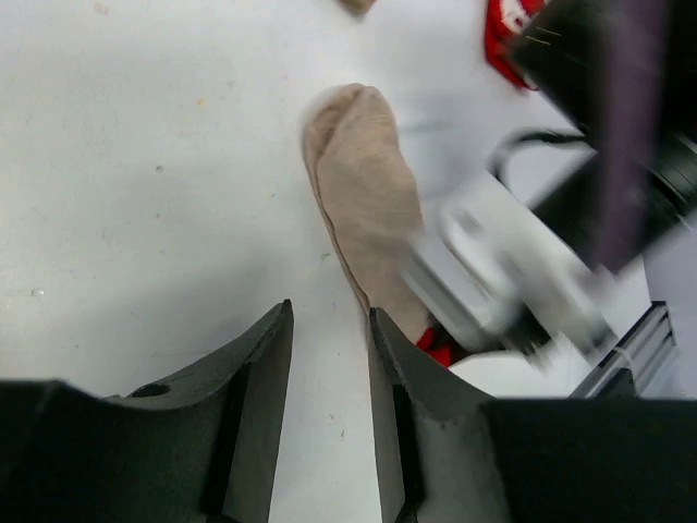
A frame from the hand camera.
deeper object, the tan sock at (365, 207) vs the point at (98, 307)	the tan sock at (365, 207)
farther item, the point at (179, 40) vs the point at (401, 442)	the point at (179, 40)
camera-to-point at (529, 394) distance	38 centimetres
the point at (537, 373) z-depth	40 centimetres
which nearer the point at (656, 67) or the point at (190, 96)	the point at (656, 67)
3D dist the point at (98, 307) to the tan sock at (365, 207)	15 centimetres
3D distance between the point at (190, 96) and the point at (537, 373)	37 centimetres
